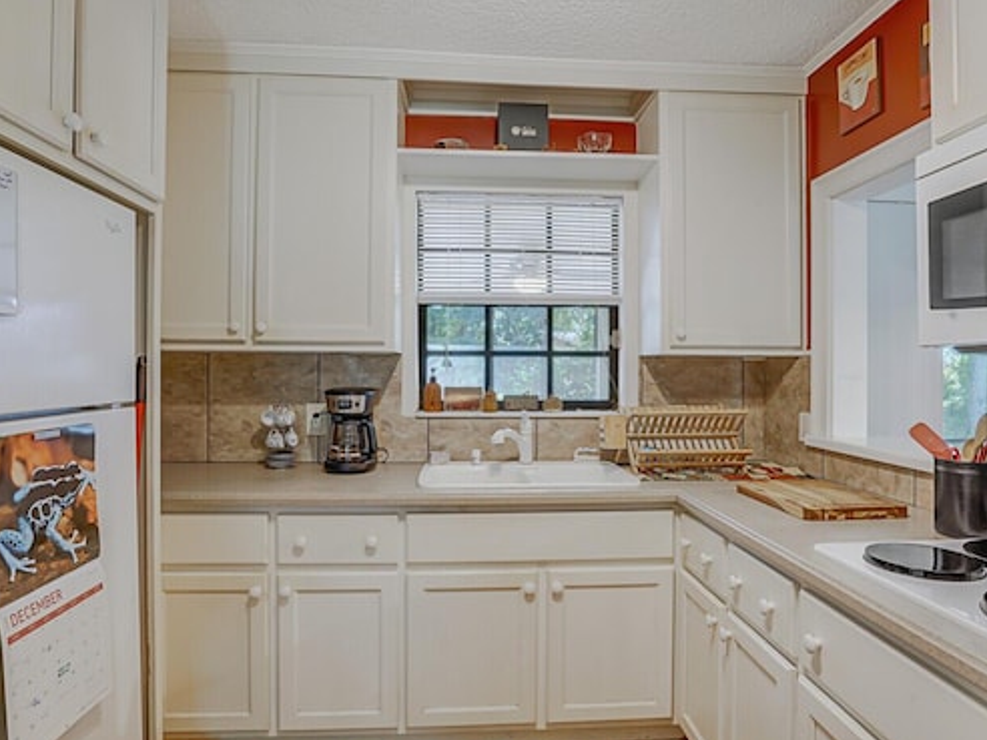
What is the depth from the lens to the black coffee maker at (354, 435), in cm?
243.4
